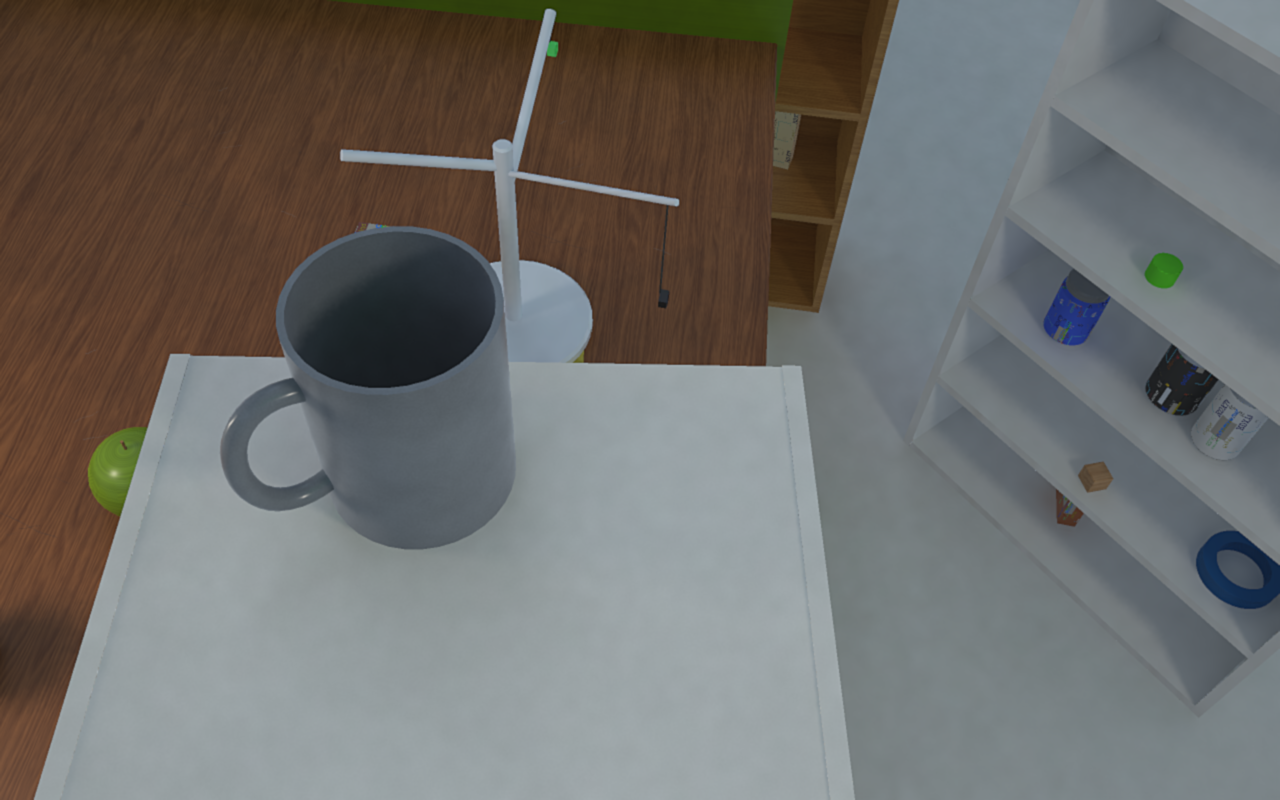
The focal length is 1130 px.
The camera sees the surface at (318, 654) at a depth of 0.460 metres.
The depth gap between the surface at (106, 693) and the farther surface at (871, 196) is 1.919 metres.
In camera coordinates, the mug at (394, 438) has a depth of 0.424 metres.
